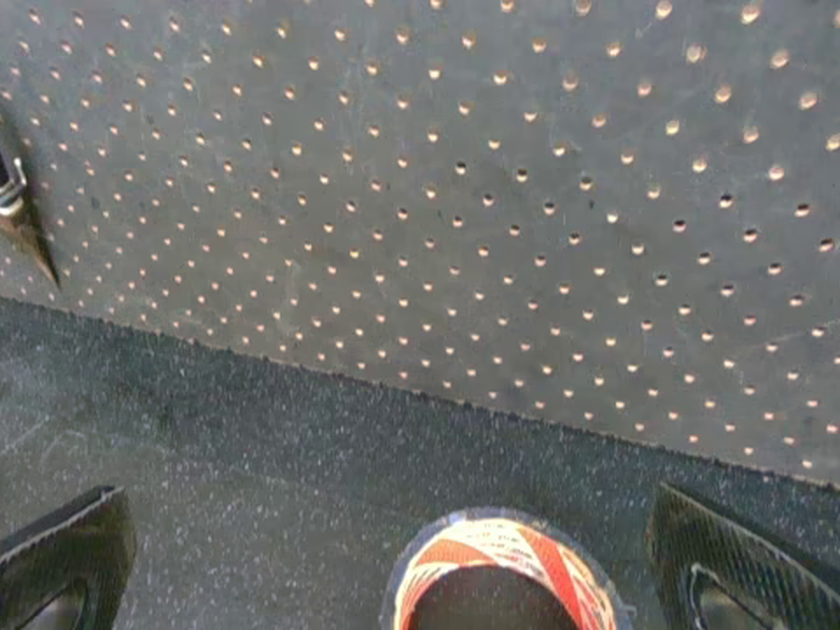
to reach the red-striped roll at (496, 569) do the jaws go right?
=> Yes.
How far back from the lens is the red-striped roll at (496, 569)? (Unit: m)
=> Approximately 0.266 m.
